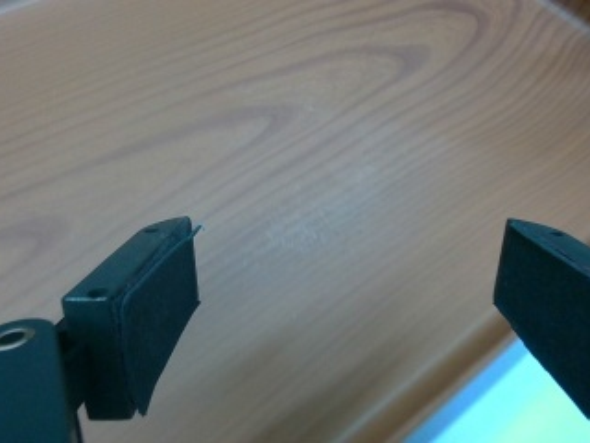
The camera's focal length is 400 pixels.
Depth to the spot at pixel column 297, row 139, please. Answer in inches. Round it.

7

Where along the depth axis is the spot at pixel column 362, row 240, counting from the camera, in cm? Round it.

15

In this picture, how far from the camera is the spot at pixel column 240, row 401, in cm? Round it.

12

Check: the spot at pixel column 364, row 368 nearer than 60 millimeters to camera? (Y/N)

N

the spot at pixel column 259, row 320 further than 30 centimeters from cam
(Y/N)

N

